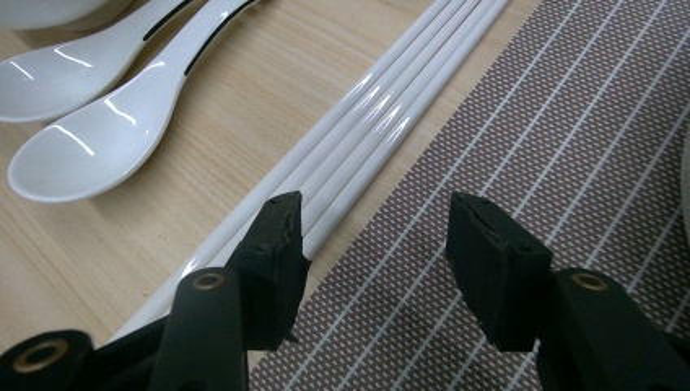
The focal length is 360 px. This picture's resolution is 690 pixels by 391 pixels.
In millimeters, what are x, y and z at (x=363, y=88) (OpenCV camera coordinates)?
(7, -41, 138)

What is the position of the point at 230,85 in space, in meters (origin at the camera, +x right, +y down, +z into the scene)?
(-0.049, -0.047, 0.151)

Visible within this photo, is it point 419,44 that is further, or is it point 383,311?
point 419,44

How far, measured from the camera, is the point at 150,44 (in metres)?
0.16

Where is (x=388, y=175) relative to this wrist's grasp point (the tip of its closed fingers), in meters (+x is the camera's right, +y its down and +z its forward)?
(0.007, -0.014, 0.016)

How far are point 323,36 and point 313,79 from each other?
0.072ft

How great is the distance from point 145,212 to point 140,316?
0.131 feet

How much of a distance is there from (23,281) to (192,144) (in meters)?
0.08

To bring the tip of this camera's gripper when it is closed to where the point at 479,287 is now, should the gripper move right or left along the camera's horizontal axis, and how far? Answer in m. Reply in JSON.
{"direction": "right", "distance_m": 0.021}

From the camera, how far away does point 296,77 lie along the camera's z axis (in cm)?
14.8

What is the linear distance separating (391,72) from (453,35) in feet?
0.10

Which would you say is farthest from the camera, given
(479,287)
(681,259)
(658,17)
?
(658,17)

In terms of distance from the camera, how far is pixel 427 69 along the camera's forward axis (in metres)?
0.14

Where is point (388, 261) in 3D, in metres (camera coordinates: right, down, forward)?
(0.015, 0.022, 0.118)

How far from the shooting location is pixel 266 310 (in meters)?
0.07

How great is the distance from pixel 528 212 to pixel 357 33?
0.10m

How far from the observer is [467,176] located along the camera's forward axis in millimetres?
124

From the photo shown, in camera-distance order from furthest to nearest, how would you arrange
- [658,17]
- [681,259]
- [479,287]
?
[658,17] > [681,259] > [479,287]

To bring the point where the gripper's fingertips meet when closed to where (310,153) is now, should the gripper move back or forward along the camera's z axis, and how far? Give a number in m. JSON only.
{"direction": "forward", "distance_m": 0.020}

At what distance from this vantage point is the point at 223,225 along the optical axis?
127mm

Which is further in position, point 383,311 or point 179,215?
point 179,215

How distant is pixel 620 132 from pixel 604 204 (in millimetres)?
28

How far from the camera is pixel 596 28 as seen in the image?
13.6 centimetres

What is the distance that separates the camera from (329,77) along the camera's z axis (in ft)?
0.48

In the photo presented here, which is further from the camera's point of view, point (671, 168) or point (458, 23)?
point (458, 23)

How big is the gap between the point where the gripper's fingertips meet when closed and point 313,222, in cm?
2.3

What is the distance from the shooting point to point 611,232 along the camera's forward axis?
0.11m
